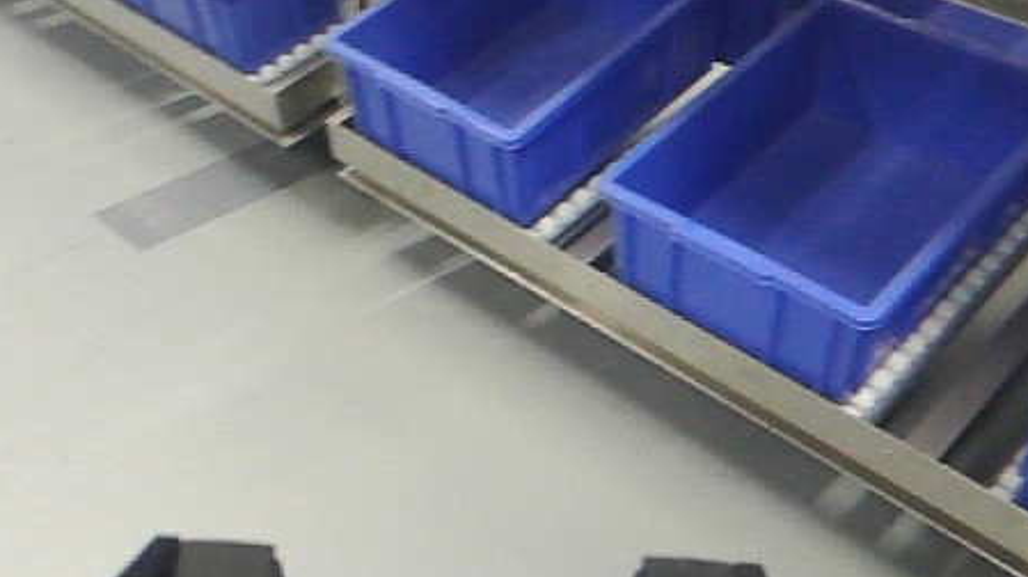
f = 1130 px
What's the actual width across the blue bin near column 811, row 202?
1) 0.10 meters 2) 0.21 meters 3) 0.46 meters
3
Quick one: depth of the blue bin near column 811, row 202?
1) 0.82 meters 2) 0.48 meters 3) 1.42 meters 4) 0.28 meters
3
